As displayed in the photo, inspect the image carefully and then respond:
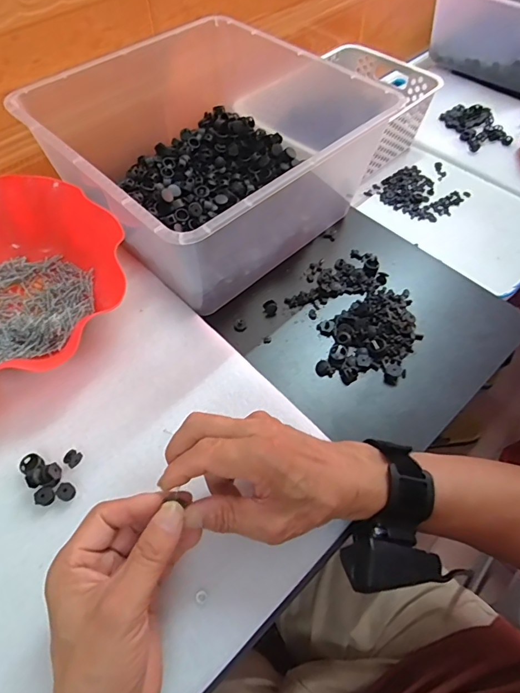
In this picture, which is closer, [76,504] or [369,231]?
[76,504]

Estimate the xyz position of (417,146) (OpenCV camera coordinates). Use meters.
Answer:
(0.292, -0.372, 0.797)

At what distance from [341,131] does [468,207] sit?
0.305m

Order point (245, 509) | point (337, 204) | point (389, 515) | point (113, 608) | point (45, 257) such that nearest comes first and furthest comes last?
point (113, 608)
point (245, 509)
point (389, 515)
point (45, 257)
point (337, 204)

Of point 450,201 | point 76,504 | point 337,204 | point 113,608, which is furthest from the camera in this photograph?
point 450,201

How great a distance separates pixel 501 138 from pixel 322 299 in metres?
0.605

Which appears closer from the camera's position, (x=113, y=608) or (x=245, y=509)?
(x=113, y=608)

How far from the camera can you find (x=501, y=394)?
1295 millimetres

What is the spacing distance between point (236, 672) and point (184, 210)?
0.515m

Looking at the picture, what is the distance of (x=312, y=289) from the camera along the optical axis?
0.472 m

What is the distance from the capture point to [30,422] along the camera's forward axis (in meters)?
0.385

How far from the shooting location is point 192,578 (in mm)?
315

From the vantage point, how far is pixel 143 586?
0.246 m

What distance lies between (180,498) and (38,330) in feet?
0.768

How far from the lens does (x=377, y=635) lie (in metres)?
0.432

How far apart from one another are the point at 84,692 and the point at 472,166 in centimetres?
87.0

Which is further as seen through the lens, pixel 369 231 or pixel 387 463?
pixel 369 231

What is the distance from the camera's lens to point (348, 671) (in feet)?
1.344

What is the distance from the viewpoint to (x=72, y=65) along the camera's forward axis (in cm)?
46.4

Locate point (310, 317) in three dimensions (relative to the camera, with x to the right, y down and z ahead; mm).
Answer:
(53, -31, 456)

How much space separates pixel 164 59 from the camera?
1.796 ft

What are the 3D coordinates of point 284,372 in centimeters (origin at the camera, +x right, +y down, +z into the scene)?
(2.3, 2.4, 41.4)

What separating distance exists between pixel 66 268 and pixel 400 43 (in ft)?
2.964
